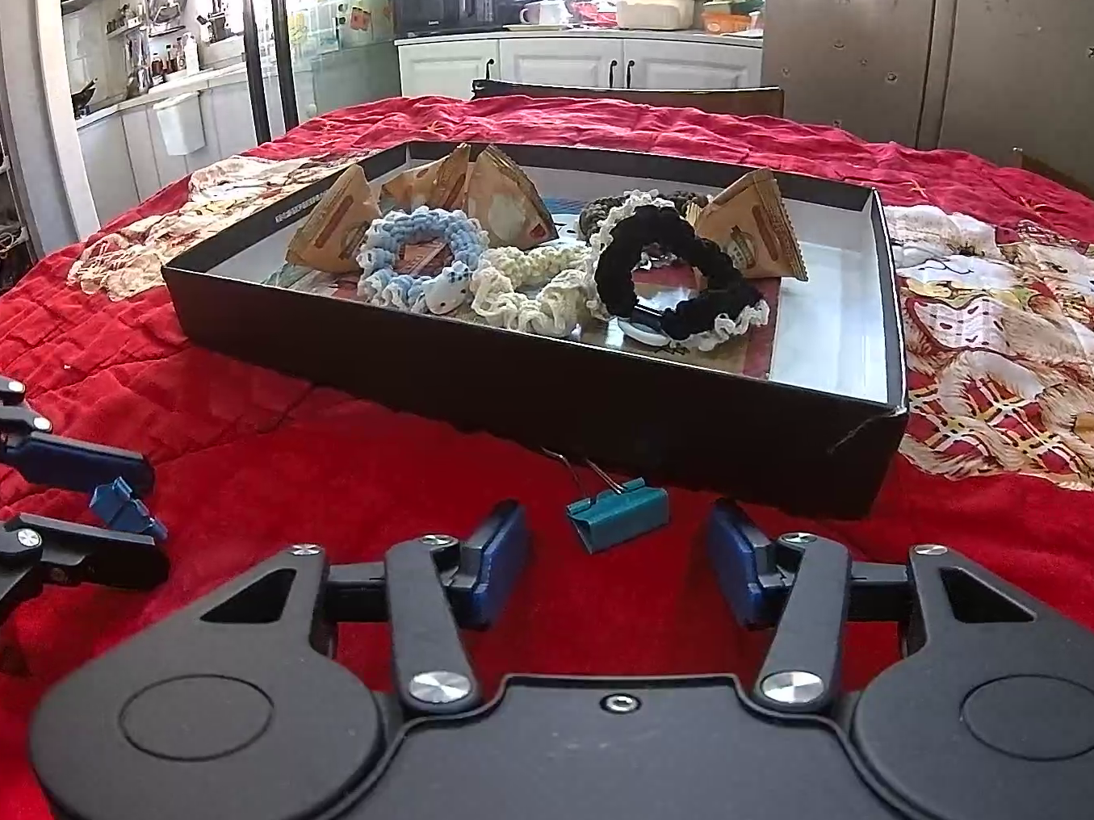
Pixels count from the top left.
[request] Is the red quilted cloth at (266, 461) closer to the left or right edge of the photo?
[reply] left
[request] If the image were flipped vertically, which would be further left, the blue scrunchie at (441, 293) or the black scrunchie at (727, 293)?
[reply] the blue scrunchie
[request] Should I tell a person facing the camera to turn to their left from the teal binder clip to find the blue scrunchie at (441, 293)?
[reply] no
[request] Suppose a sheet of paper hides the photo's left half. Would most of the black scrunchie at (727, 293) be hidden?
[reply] no
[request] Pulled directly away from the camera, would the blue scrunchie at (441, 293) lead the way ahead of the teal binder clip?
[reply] yes
